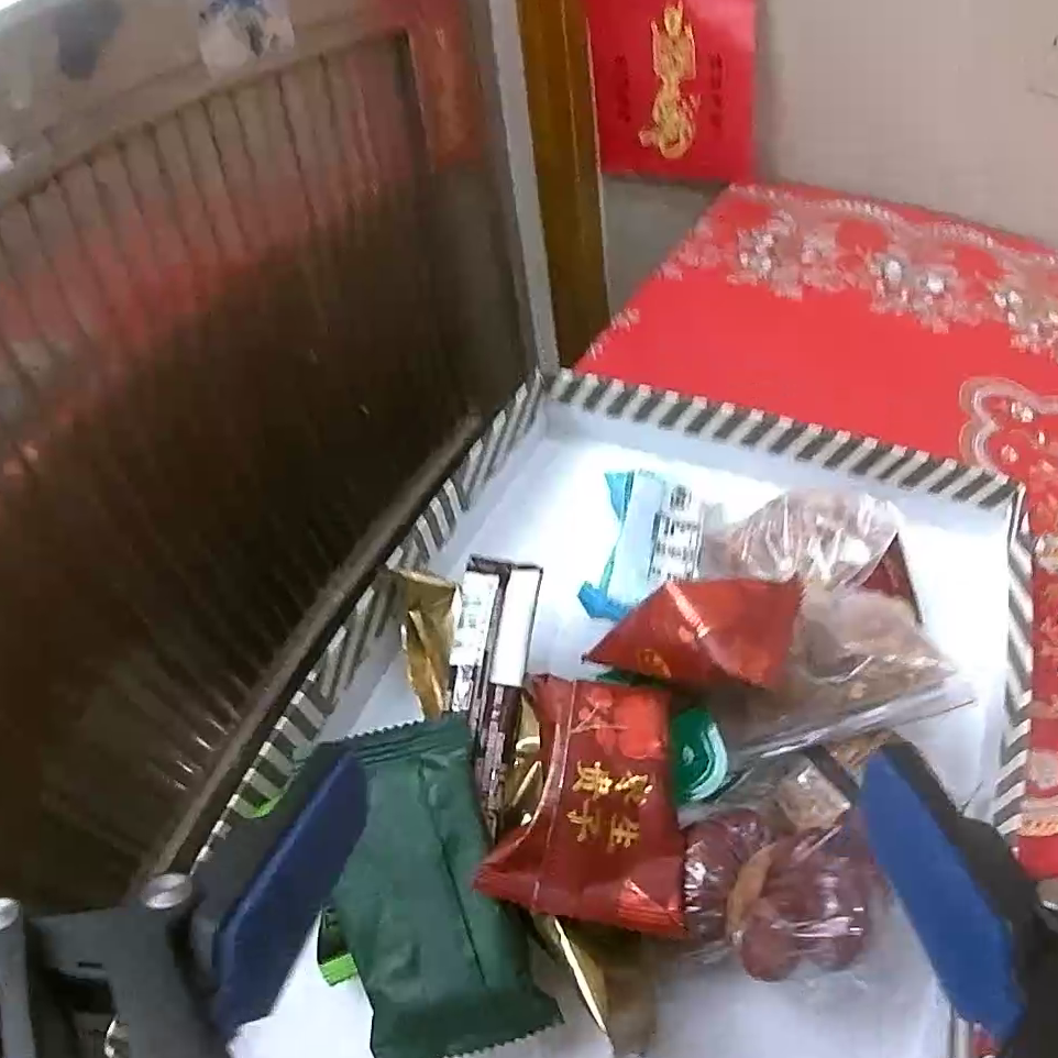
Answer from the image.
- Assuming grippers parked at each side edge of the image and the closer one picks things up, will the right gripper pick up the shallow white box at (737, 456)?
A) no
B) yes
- B)
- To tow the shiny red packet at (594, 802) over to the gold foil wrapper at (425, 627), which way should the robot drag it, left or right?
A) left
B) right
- A)
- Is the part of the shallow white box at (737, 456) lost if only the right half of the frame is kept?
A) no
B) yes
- A)
